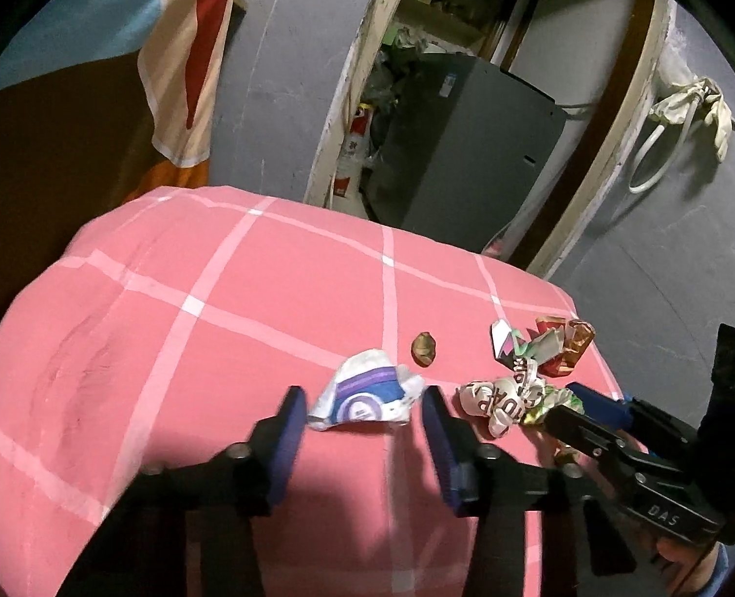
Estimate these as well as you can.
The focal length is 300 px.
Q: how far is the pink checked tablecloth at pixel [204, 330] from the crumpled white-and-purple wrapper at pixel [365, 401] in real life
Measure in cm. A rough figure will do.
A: Approximately 8 centimetres.
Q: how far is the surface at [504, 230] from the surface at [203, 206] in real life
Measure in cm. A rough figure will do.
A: Approximately 119 centimetres.
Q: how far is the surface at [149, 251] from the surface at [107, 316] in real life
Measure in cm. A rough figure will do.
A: Approximately 5 centimetres.
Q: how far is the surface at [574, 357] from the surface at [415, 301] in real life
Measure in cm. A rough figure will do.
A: Approximately 13 centimetres.
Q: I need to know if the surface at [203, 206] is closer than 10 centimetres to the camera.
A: no
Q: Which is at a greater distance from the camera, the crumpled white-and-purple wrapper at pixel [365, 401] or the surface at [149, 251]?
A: That's the surface at [149, 251].
